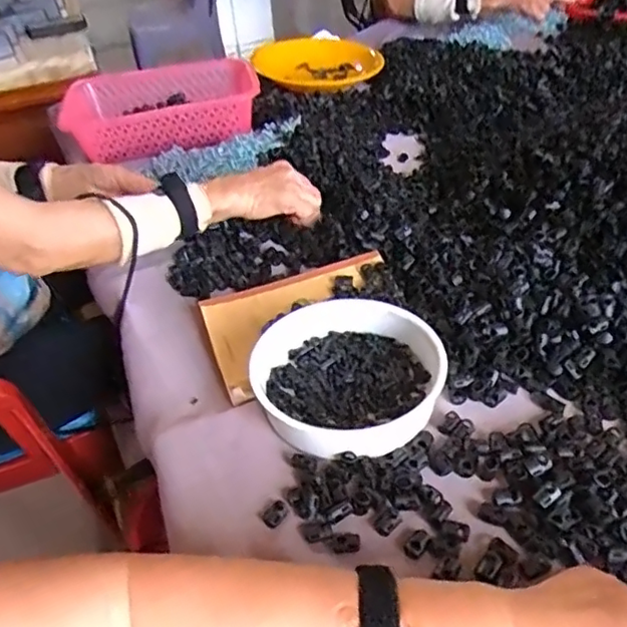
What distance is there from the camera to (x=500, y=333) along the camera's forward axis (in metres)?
0.537

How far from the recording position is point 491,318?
0.550m

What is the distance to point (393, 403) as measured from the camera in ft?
1.670

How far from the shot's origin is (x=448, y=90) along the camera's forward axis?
0.978 meters

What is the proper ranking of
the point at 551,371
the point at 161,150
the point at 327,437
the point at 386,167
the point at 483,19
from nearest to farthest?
the point at 327,437 < the point at 551,371 < the point at 386,167 < the point at 161,150 < the point at 483,19

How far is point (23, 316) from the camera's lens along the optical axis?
736 mm

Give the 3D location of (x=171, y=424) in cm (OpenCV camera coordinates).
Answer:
(-12.8, 10.1, 52.1)

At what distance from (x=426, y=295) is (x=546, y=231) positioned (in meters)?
0.142

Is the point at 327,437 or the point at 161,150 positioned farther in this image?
the point at 161,150

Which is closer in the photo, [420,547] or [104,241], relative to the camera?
[420,547]

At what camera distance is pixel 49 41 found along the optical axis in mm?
1601

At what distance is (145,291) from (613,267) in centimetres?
48.9

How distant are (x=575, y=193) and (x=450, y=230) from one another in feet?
0.441

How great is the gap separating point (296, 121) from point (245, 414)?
1.735 feet

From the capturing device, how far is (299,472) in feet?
1.515

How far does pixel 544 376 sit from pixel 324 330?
0.205 meters

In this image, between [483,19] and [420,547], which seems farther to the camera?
[483,19]

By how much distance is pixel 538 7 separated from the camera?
114.7 centimetres

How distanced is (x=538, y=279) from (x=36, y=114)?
4.649 ft

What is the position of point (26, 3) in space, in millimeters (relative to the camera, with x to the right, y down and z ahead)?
(-768, -825, 1624)

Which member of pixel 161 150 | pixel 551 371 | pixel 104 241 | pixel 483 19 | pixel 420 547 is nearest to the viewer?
pixel 420 547

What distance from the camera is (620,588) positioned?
32.0 cm

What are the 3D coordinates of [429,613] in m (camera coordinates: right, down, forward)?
(0.062, 0.160, 0.304)
